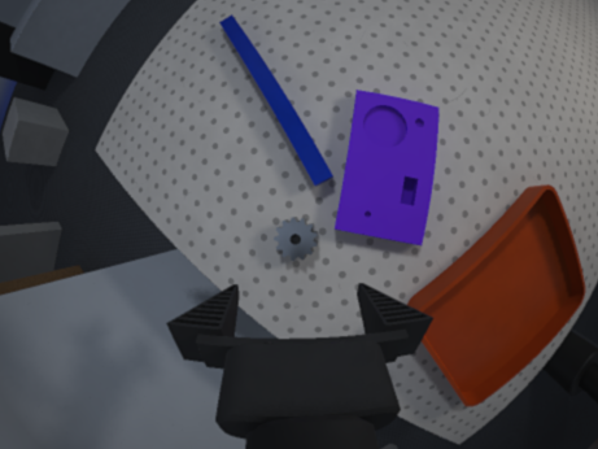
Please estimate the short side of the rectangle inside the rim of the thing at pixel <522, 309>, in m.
approximately 0.16 m
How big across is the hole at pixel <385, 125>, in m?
approximately 0.04 m
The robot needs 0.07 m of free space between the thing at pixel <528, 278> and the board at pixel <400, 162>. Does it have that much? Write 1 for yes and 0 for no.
0
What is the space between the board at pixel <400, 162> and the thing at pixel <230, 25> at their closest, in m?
approximately 0.01 m
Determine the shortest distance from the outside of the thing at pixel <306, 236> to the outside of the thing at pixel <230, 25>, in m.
approximately 0.03 m
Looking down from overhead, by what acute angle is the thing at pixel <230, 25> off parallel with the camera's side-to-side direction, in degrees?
approximately 62°
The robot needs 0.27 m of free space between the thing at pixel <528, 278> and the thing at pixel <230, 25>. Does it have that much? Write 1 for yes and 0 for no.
0
